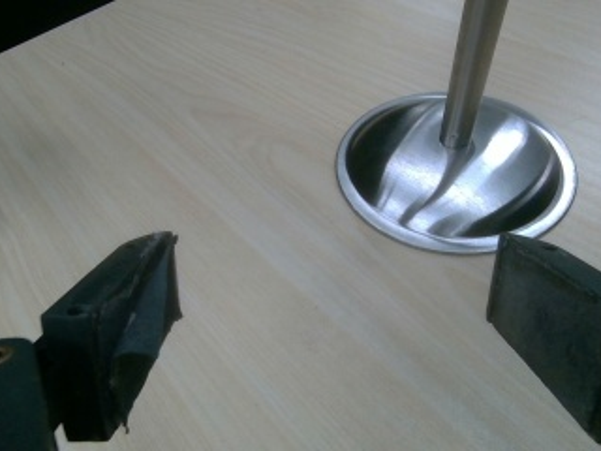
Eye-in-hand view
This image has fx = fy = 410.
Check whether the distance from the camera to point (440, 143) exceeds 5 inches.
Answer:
Yes.
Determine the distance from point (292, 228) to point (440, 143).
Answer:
Approx. 11.5 centimetres.
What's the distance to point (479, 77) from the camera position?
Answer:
Approx. 21.6 centimetres.
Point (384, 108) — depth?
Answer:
Approx. 30.1 centimetres.
